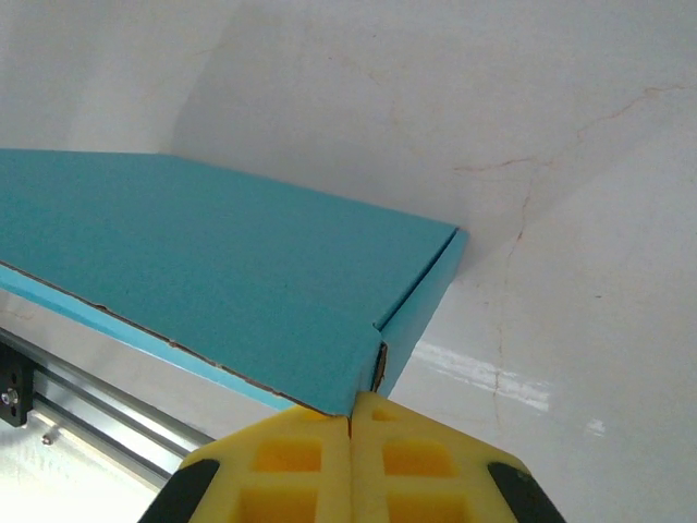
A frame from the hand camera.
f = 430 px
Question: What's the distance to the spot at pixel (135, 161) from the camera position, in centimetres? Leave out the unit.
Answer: 22

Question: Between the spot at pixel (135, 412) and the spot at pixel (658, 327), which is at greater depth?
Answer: spot at pixel (135, 412)

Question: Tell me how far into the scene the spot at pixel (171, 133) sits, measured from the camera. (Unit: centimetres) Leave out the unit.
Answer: 27

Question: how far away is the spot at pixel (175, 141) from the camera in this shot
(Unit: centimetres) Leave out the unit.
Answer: 27

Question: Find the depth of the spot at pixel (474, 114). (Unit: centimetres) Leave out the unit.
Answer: 20

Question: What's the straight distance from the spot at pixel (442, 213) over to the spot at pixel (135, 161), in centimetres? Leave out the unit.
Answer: 16

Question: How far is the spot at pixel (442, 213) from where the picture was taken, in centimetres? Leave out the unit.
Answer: 21

